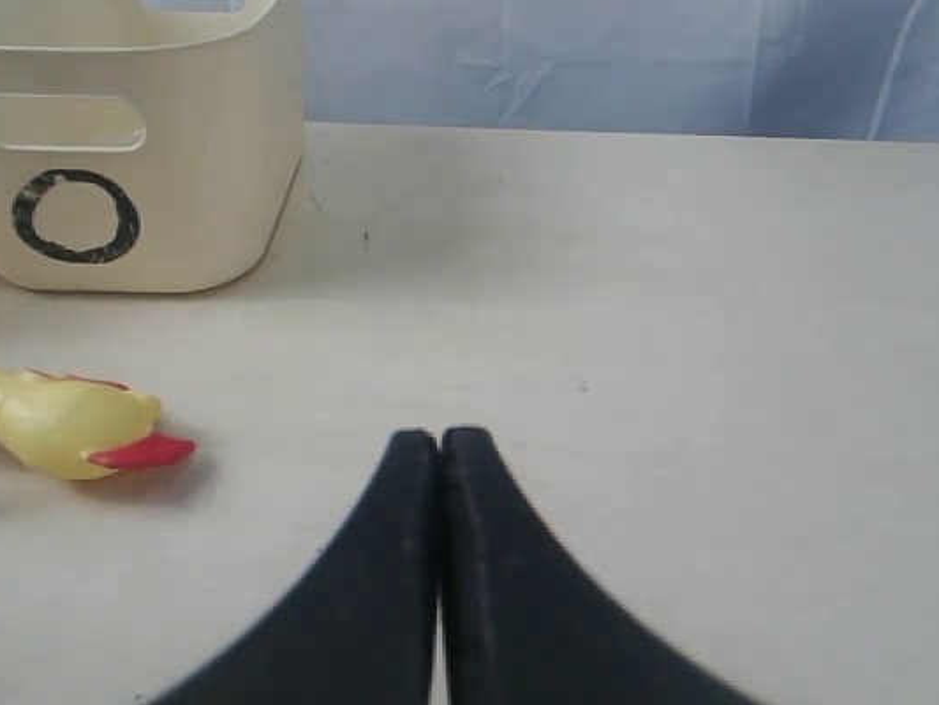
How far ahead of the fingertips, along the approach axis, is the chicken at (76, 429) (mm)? Around 203 millimetres to go.
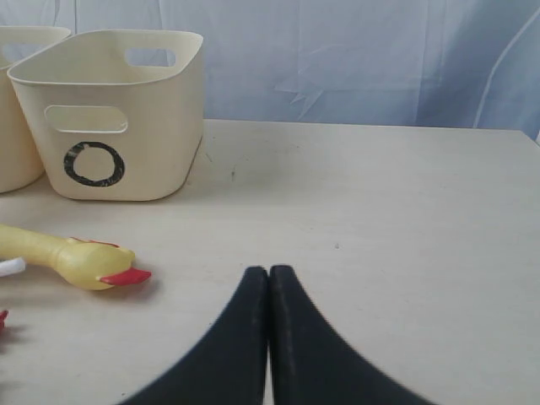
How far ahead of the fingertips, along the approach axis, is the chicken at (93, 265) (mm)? Around 203 millimetres to go.
